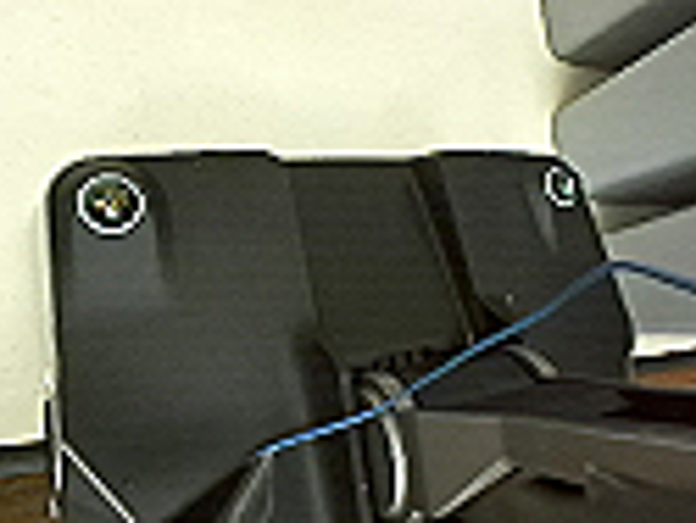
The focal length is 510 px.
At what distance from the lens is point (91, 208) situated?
17.16 inches

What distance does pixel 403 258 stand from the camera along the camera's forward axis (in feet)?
1.913

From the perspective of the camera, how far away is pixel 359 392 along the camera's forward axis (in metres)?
0.422

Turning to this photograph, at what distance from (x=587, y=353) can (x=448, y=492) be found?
33.3 cm

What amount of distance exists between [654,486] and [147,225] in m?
0.415

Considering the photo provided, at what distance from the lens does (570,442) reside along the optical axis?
0.825ft

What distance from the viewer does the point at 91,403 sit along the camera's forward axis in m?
0.408

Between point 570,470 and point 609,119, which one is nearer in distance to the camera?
point 570,470

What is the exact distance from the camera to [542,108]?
3.307 feet

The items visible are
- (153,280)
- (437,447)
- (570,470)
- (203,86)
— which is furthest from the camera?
(203,86)

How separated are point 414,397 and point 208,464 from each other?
17.9cm

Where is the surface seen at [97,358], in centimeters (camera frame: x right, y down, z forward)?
(-20.9, 8.1, 41.8)

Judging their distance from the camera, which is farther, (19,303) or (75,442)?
(19,303)

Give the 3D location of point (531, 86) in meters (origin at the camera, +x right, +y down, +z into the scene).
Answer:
(0.362, -0.346, 1.002)

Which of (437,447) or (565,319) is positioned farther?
(565,319)

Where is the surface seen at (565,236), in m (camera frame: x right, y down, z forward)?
(0.278, -0.032, 0.651)

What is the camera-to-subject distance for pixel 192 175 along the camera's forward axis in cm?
48.5

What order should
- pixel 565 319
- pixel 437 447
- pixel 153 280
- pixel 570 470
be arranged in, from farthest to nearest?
pixel 565 319
pixel 153 280
pixel 437 447
pixel 570 470

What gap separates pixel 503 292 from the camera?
579 millimetres

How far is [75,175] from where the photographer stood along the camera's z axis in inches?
17.39

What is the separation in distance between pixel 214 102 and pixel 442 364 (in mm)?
589

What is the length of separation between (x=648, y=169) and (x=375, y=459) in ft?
2.421

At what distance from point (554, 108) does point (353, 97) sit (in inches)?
16.44
